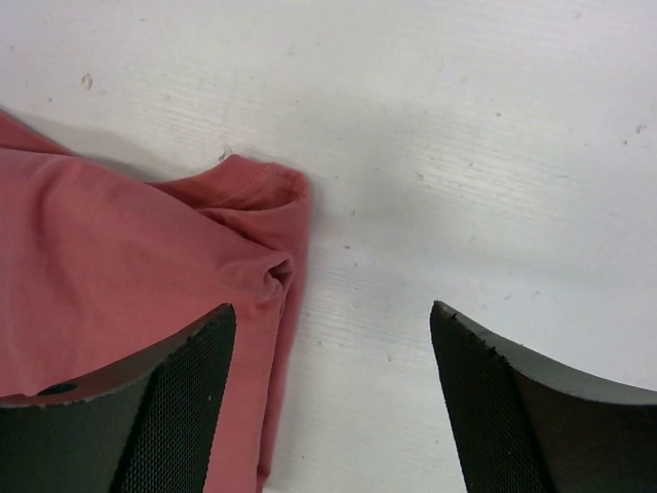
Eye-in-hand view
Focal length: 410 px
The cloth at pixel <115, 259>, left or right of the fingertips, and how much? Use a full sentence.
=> The side-to-side move that centers the gripper on the cloth at pixel <115, 259> is 11.7 centimeters left.
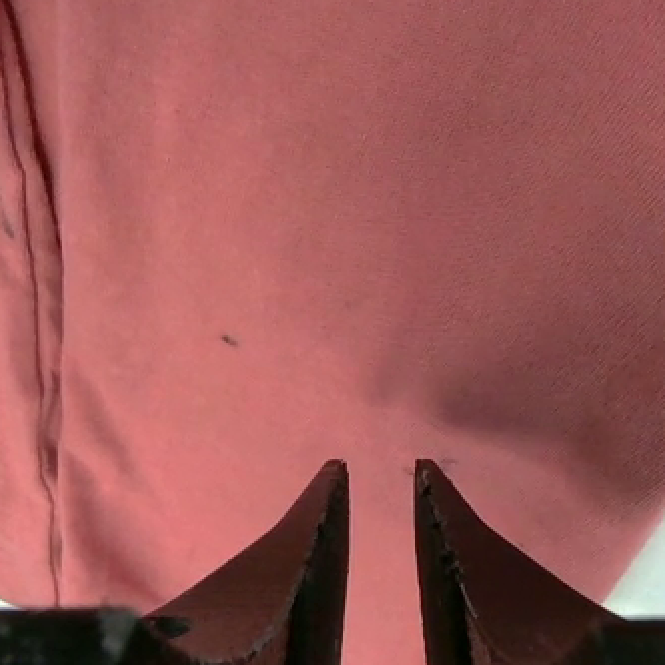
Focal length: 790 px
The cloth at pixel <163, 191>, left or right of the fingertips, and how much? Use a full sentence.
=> The side-to-side move that centers the gripper on the cloth at pixel <163, 191> is 4.2 centimeters left.
